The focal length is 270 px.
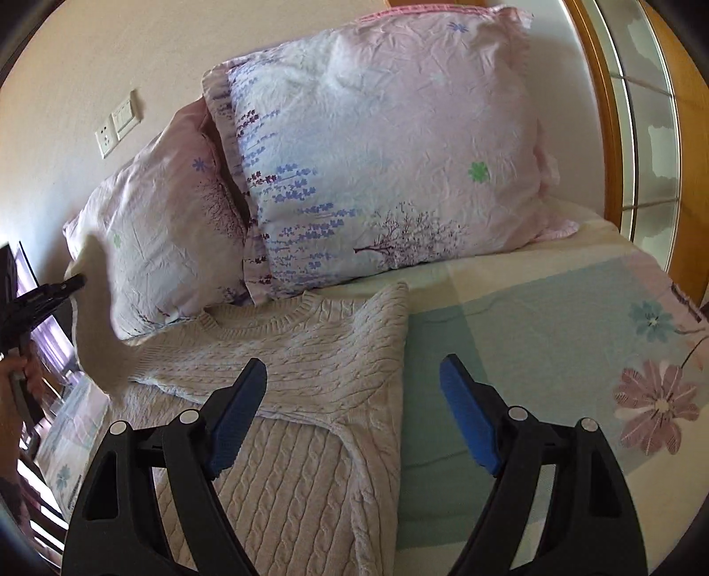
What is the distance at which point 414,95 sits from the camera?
20.9 cm

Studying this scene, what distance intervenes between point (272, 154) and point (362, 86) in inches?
5.01

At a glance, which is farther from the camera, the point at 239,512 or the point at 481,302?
the point at 481,302

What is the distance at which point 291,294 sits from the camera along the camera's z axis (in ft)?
1.18

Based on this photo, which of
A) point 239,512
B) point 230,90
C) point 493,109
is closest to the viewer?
point 239,512

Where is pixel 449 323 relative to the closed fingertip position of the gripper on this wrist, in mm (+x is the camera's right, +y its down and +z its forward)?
(92, -7, 99)

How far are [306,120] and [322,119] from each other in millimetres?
20

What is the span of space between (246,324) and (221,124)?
0.28 meters

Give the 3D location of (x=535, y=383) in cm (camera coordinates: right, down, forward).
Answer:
(13.0, 6.4, 14.5)

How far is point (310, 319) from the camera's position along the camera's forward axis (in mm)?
301

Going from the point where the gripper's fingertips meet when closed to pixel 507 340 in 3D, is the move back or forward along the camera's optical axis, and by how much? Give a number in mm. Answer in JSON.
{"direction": "forward", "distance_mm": 56}

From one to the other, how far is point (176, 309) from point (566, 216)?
0.58 m

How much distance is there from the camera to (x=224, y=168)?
13.46 inches

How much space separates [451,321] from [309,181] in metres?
0.20

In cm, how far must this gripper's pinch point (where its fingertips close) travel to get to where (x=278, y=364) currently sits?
13.8

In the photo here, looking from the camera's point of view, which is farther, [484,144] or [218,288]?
[218,288]

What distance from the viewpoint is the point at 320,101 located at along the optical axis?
0.24 m

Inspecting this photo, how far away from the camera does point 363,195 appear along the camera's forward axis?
10.36 inches

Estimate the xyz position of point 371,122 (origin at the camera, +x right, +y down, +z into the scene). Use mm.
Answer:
(25, -166, 229)

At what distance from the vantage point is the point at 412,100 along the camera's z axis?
0.21 meters

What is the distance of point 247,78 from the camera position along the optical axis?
0.26 meters

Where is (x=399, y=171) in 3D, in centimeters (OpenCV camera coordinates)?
(5.2, -11.5, 23.9)

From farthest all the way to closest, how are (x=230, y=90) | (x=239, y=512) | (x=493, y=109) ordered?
(x=230, y=90)
(x=493, y=109)
(x=239, y=512)

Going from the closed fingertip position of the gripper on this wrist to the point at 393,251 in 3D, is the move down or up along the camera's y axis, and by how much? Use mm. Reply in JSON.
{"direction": "up", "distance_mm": 80}

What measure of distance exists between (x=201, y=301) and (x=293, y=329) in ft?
0.59

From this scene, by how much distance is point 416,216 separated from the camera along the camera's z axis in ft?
0.86

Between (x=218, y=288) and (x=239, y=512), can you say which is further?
(x=218, y=288)
